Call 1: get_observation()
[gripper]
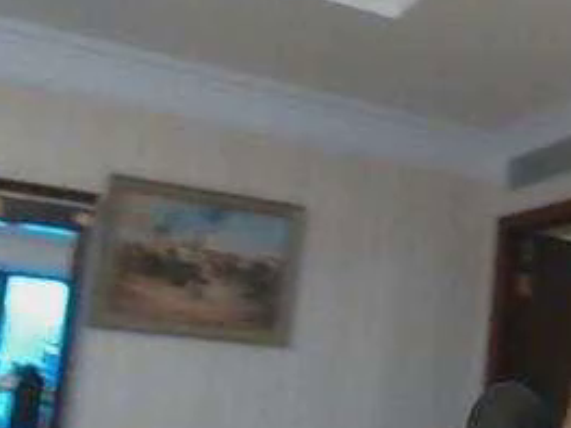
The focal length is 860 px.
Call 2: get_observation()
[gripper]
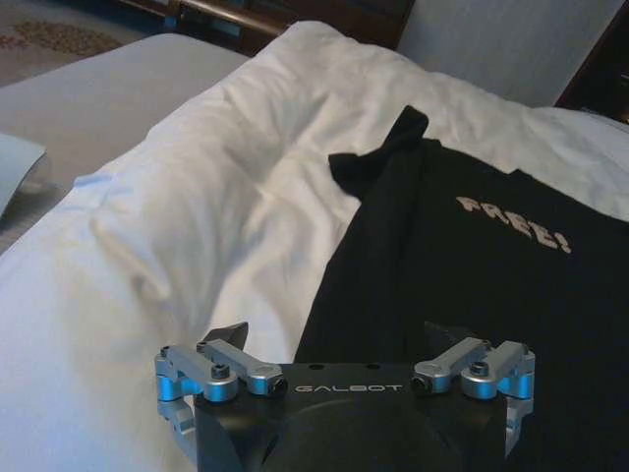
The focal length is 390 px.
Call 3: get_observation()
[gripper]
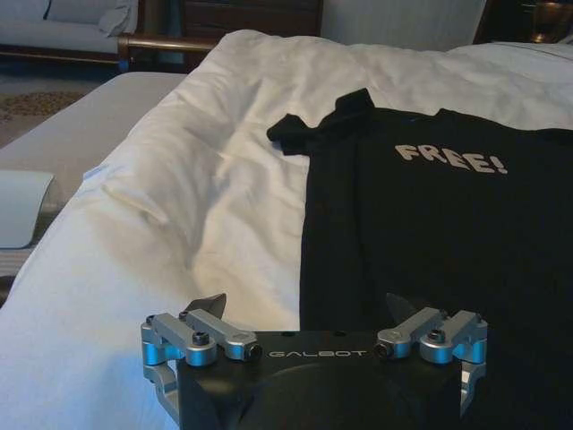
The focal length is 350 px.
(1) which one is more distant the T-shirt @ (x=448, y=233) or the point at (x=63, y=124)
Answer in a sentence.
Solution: The point at (x=63, y=124) sits farther back.
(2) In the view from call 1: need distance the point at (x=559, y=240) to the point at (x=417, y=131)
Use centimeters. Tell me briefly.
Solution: Around 84 cm.
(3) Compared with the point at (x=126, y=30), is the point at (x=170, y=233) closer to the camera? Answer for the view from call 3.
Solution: Yep
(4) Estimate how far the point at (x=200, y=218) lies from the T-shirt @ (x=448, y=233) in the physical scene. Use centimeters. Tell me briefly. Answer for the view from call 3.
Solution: approx 27 cm
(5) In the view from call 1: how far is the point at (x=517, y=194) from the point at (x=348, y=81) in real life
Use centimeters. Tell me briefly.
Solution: Approximately 95 cm.
